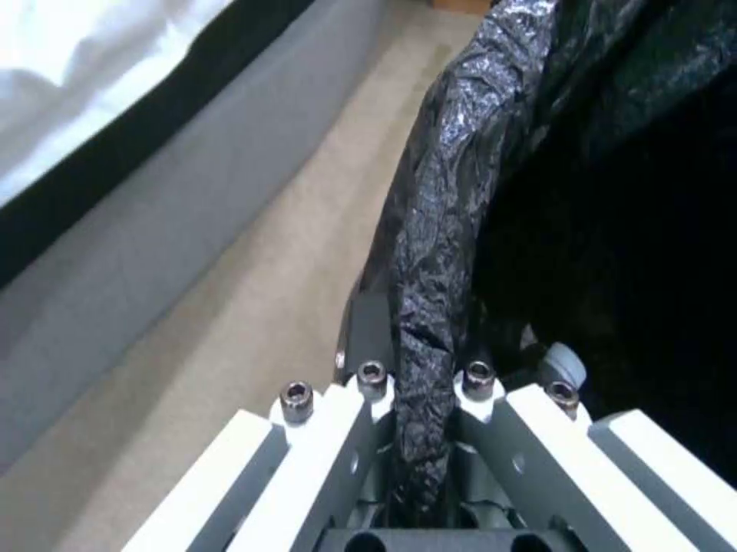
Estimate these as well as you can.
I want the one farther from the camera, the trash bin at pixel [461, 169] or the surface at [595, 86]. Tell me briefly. The surface at [595, 86], I'd say.
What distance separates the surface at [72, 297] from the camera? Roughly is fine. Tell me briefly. Around 435 millimeters.
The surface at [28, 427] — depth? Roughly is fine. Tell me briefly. Estimated at 443 millimeters.
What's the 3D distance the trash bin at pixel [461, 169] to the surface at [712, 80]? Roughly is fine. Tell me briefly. 114 millimeters or so.
